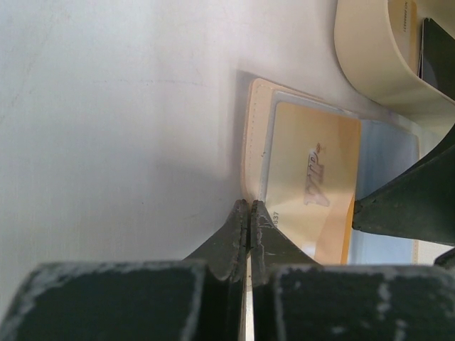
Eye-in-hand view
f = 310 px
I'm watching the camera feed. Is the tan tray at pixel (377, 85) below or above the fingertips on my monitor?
Above

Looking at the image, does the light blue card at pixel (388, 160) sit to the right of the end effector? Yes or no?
Yes

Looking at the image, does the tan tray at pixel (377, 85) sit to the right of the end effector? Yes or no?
Yes

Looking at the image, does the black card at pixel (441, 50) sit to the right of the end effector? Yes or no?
Yes

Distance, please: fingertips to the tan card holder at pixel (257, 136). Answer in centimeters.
3.6 centimeters

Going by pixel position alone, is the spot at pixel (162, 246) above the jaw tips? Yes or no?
No

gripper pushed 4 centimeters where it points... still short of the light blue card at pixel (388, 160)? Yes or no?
Yes

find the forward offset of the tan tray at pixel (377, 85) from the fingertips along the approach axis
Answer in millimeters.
83 millimeters

